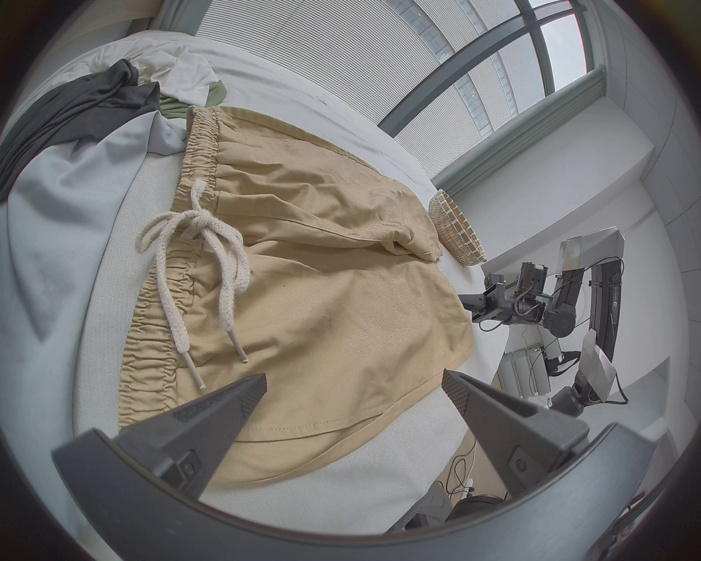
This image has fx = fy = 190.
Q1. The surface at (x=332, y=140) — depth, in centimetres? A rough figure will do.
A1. 36

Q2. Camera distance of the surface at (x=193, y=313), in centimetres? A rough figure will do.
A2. 8

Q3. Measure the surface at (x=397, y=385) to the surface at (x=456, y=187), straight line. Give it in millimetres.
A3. 2008

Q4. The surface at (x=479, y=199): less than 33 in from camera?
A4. No.

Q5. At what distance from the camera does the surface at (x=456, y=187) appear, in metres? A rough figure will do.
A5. 1.59

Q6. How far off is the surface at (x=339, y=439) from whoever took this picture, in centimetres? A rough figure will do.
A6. 11

